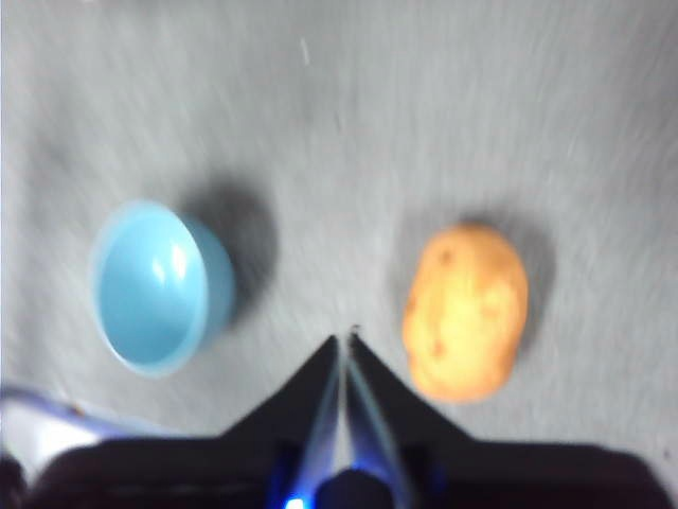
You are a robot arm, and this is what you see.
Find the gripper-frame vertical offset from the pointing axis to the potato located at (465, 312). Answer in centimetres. 4.0 cm down
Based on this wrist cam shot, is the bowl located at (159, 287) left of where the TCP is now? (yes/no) Yes
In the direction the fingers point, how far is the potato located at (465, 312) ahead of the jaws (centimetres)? Approximately 9.4 cm
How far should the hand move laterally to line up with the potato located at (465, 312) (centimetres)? 5.9 cm right
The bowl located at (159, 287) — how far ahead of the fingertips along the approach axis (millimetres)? Approximately 250 mm
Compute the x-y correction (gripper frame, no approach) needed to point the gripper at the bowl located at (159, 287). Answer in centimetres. 15.7 cm left, 10.0 cm down
